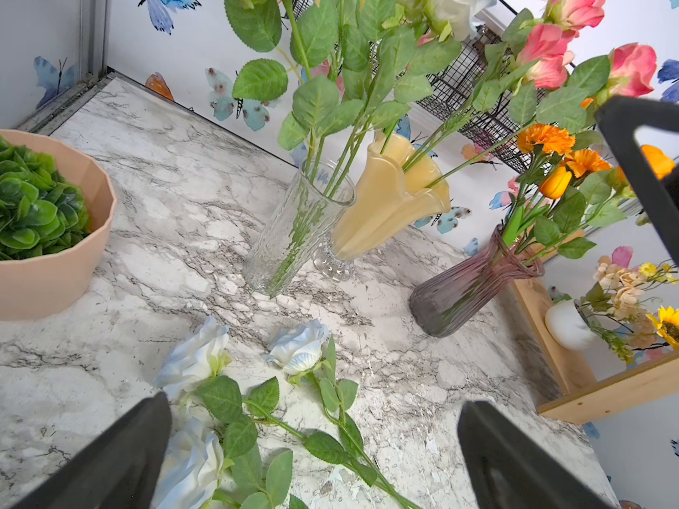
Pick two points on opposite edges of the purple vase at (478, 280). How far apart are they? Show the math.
Actual size ≈ 19.9 cm
Opposite edges: (420, 325), (514, 254)
Apparent size = √((514 − 420)² + (325 − 254)²) = 118 px
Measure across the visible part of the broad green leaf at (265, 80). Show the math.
Actual size ≈ 4.4 cm
Opposite edges: (237, 76), (287, 83)
Apparent size = √((287 − 237)² + (83 − 76)²) = 50 px
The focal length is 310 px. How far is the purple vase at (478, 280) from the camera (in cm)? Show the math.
Distance = focal length × actual size ÷ apparent size = 310 × 19.9 ÷ 118 = 52.3 cm
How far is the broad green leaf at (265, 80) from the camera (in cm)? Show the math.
Distance = focal length × actual size ÷ apparent size = 310 × 4.4 ÷ 50 = 27.3 cm
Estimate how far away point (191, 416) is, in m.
0.32
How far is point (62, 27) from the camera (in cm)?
48.9
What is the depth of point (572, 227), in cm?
48.7
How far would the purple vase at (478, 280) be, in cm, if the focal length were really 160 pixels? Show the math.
Distance = focal length × actual size ÷ apparent size = 160 × 19.9 ÷ 118 = 27.0 cm
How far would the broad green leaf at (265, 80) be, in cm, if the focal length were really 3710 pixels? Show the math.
Distance = focal length × actual size ÷ apparent size = 3710 × 4.4 ÷ 50 = 326.5 cm
